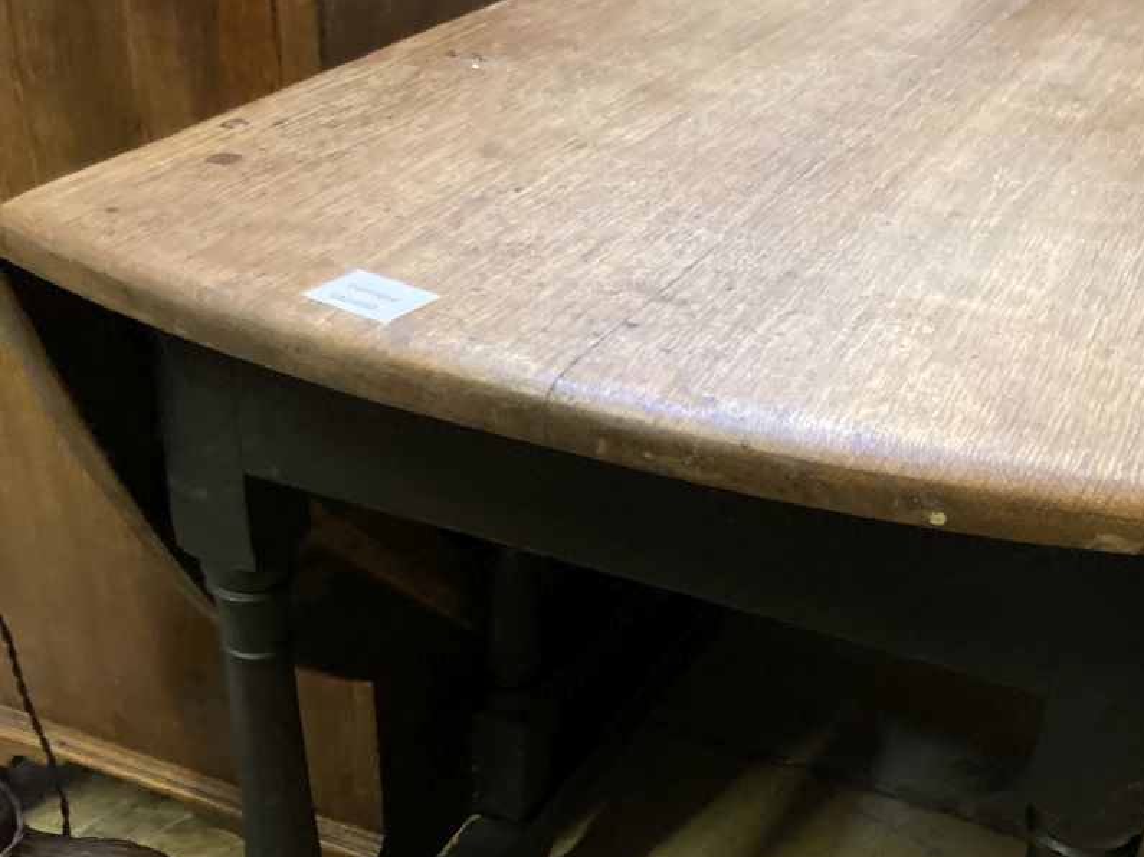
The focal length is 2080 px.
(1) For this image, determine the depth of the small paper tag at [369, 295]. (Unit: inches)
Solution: ~42.6 in.
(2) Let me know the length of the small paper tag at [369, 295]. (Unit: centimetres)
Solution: ~6.9 cm.
